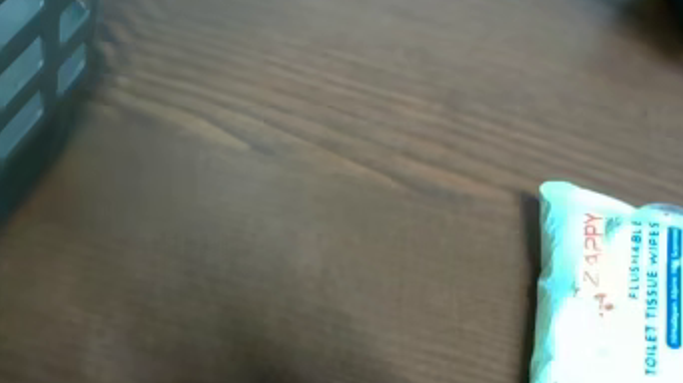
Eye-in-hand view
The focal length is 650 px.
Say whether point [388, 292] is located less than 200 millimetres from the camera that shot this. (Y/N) N
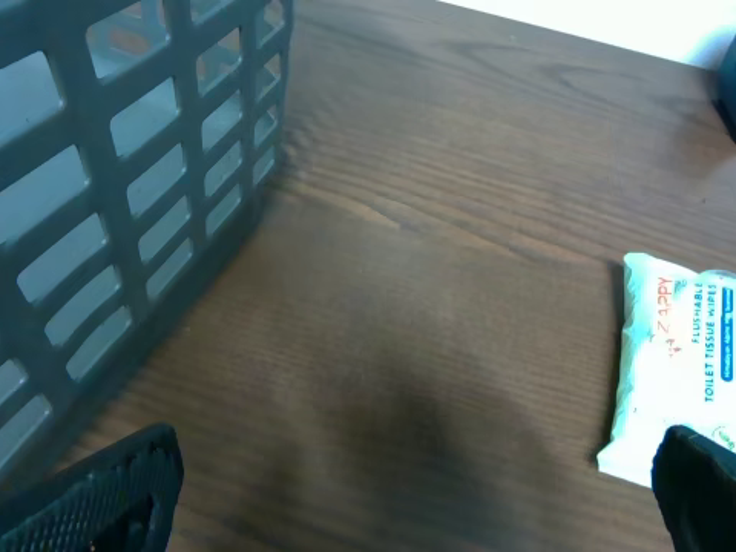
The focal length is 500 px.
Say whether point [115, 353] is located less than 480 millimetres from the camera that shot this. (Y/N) Y
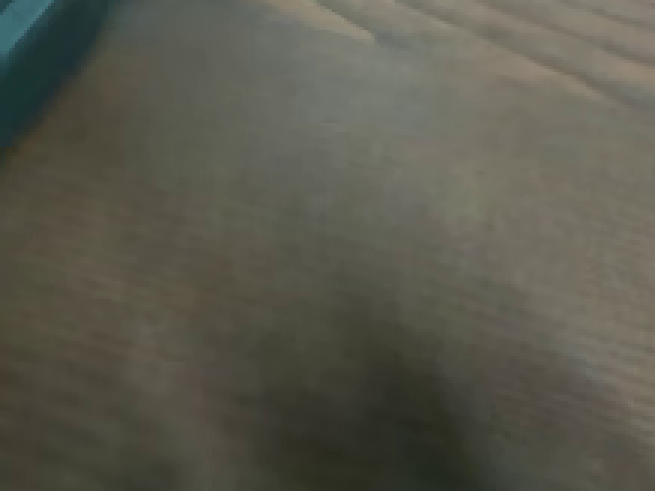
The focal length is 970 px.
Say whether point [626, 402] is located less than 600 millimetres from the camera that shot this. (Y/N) Y
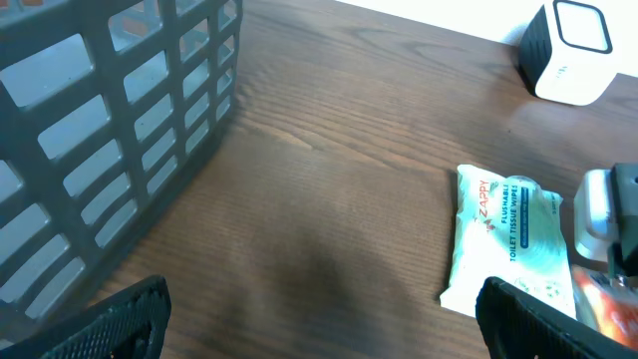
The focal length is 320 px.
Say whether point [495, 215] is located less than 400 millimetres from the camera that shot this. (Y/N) Y
